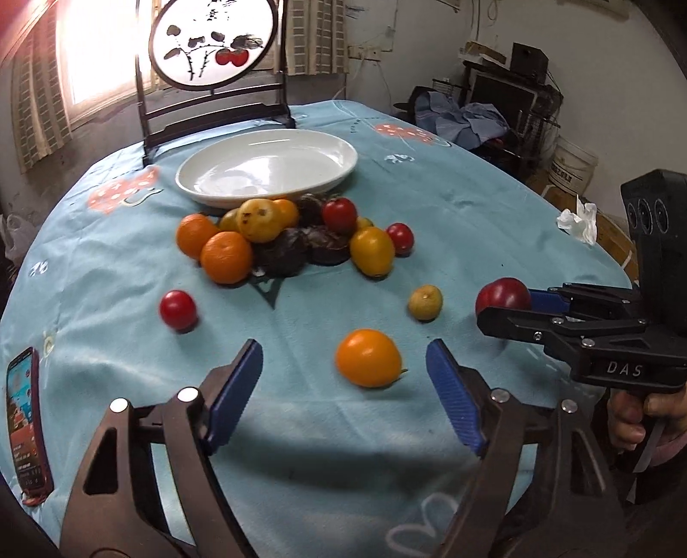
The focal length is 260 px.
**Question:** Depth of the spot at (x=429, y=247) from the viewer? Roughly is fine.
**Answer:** about 25cm

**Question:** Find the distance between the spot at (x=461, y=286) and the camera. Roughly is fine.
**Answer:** about 22cm

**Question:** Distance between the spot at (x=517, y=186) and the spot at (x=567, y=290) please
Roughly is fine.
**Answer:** about 35cm

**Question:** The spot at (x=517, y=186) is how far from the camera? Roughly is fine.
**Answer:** about 39cm

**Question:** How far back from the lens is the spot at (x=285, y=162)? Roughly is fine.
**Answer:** about 38cm

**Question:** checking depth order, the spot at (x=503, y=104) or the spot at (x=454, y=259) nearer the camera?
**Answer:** the spot at (x=454, y=259)

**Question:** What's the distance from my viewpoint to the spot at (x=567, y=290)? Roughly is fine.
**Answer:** about 14cm

